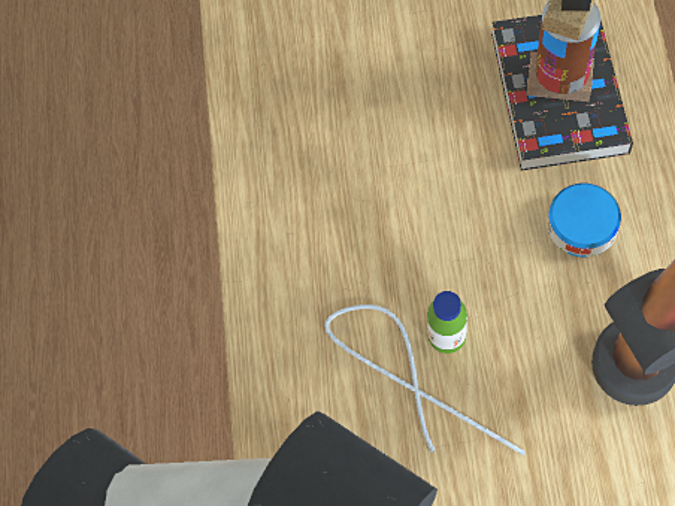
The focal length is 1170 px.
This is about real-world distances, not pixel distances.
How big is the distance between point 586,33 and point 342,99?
33.8 cm

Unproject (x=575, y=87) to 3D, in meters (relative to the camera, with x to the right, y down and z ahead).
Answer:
(0.285, -0.198, 1.382)

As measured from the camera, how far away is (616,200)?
136.3 cm

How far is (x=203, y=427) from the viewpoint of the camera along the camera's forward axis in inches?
88.38

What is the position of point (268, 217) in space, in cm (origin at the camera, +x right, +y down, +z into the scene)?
(-8.4, -4.3, 143.0)

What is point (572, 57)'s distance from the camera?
51.84 inches

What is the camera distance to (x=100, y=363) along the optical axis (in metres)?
2.313

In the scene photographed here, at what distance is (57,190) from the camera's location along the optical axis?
246.8 cm

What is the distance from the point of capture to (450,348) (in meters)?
1.326

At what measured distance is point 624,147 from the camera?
1.405m

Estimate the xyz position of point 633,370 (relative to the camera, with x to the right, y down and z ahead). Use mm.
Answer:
(322, 128, 1251)

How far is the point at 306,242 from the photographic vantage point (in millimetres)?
1412

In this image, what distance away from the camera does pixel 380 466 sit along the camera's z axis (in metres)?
0.728
